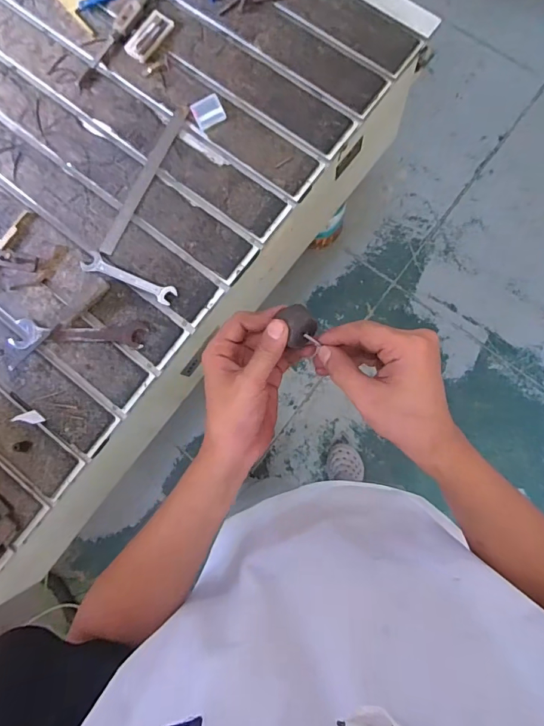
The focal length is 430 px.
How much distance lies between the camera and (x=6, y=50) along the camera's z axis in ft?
3.003

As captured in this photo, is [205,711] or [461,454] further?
[461,454]

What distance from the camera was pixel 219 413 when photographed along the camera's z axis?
0.354 meters

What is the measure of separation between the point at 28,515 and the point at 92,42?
926 mm

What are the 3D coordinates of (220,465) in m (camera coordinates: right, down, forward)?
(-0.042, 0.085, 0.359)

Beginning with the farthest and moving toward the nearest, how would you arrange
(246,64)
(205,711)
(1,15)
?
(1,15)
(246,64)
(205,711)

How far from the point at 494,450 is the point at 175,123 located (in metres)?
1.334

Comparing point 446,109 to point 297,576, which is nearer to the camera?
point 297,576

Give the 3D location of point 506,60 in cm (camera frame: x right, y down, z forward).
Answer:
(87.4, -112.4, 163.0)

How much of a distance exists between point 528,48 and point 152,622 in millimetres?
2141

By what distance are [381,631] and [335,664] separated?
0.040 m

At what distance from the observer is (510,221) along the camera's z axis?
1.540 metres

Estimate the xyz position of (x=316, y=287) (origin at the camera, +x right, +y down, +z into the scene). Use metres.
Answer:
(0.160, -0.267, 1.545)

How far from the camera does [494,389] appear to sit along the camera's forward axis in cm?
144.9

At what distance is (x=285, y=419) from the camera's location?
1.497 metres

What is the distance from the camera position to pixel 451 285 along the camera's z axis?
59.60 inches

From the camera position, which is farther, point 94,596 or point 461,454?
point 94,596

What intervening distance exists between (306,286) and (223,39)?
0.801 metres

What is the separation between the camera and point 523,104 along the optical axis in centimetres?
155.4

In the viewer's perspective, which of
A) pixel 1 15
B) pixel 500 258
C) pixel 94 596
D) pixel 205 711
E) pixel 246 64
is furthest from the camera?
pixel 500 258

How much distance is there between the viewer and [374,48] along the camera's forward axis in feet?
2.726

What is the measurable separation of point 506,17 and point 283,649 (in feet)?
7.331

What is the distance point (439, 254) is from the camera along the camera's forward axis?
5.024 feet
